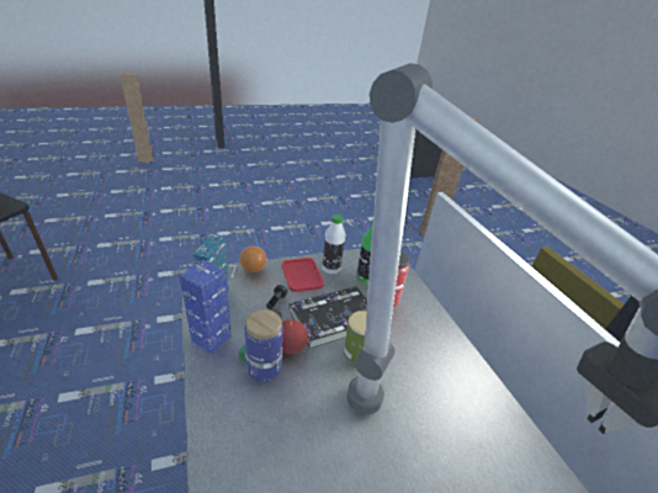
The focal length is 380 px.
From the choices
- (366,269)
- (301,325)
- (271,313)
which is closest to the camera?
(271,313)

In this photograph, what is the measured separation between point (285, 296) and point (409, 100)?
2.241 feet

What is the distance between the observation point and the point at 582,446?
0.840 metres

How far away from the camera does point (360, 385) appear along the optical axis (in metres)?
0.756

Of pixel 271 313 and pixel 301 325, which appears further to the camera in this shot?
pixel 301 325

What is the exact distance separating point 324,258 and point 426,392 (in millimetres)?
468

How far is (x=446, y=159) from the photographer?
2417mm

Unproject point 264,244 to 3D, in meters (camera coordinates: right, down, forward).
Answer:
(-0.426, -0.009, 2.481)

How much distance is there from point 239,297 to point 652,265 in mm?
852

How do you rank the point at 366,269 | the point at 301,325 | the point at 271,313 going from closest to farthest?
1. the point at 271,313
2. the point at 301,325
3. the point at 366,269

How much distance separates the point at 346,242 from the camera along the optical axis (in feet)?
8.512

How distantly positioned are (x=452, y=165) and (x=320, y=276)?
1.672 meters

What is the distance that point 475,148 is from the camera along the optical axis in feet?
1.432

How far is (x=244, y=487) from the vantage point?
0.636 metres

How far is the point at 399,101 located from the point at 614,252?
10.75 inches

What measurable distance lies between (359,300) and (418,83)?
660 millimetres

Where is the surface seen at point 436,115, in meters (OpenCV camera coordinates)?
(0.121, -0.148, 0.447)

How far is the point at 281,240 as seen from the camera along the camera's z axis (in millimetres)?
2535

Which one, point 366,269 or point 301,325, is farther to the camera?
point 366,269

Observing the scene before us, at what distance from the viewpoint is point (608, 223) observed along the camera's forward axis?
405 millimetres

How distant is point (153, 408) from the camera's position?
4.839ft

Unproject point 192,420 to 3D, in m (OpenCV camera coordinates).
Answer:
(-0.268, 0.343, 0.723)
